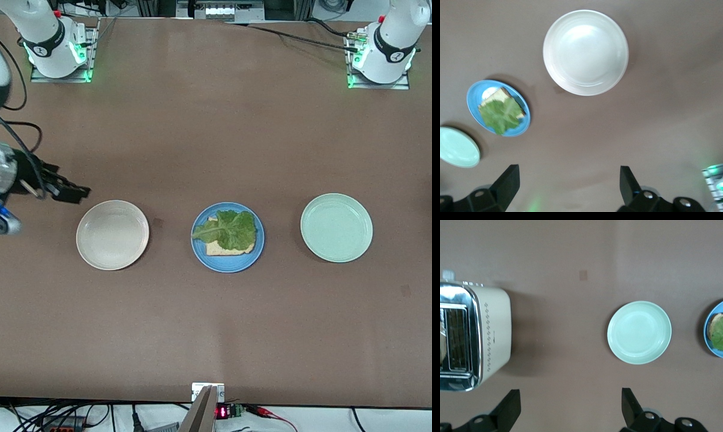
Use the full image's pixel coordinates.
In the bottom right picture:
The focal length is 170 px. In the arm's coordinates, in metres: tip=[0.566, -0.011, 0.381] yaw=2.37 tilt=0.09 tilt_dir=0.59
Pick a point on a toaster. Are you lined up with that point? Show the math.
Toaster: at (493, 330)
Spot straight below the gripper: (582, 325)
Offset right in the image ≈ -0.216 m
Offset up in the image ≈ 0.014 m, ignoring height (the point only appears below the landing spot because of the viewpoint)
Image right, in the arm's axes = (cos(yaw), sin(yaw)) = (cos(2.37), sin(2.37)) = (-0.717, 0.697)
Image up, in the arm's axes = (-sin(yaw), cos(yaw)) = (-0.697, -0.717)
Move = offset right × image right + offset up × image up = -0.216 × (-0.717, 0.697) + 0.014 × (-0.697, -0.717) = (0.145, -0.161) m
Goal = tip + move = (0.566, -0.011) + (0.145, -0.161) = (0.711, -0.172) m
Distance to move = √(0.145² + (-0.161)²) = 0.217 m
Lined up (within 0.02 m)? 0.217 ≥ 0.02, so no
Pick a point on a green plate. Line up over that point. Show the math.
Green plate: at (639, 332)
Spot straight below the gripper: (582, 325)
Offset right in the image ≈ 0.181 m
Offset up in the image ≈ -0.024 m
Image right, in the arm's axes = (cos(yaw), sin(yaw)) = (cos(2.37), sin(2.37)) = (-0.717, 0.697)
Image up, in the arm's axes = (-sin(yaw), cos(yaw)) = (-0.697, -0.717)
Move = offset right × image right + offset up × image up = 0.181 × (-0.717, 0.697) + (-0.024) × (-0.697, -0.717) = (-0.113, 0.143) m
Goal = tip + move = (0.566, -0.011) + (-0.113, 0.143) = (0.453, 0.132) m
Distance to move = √((-0.113)² + 0.143²) = 0.182 m
Already lined up (within 0.02 m)? 0.182 ≥ 0.02, so no
